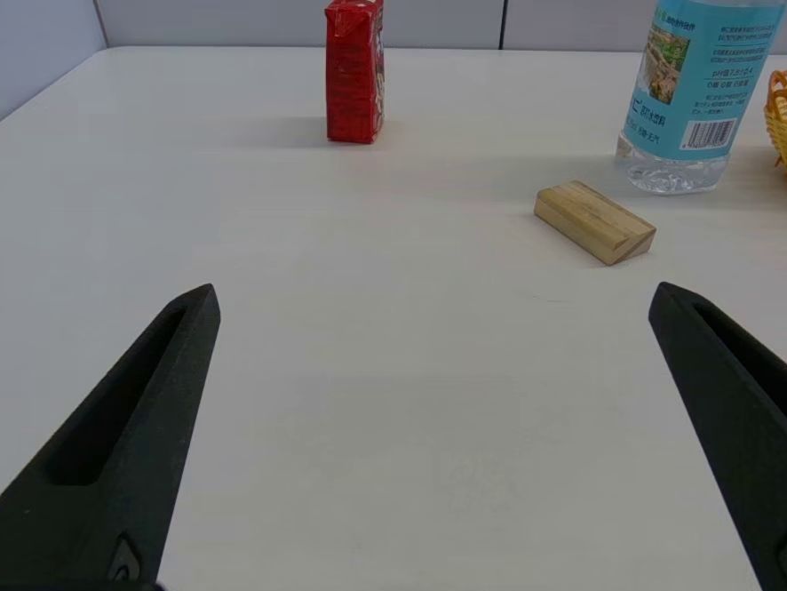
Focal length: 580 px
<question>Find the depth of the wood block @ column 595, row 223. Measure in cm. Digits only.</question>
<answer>30.2</answer>
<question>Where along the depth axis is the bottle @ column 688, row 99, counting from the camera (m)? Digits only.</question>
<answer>0.319</answer>
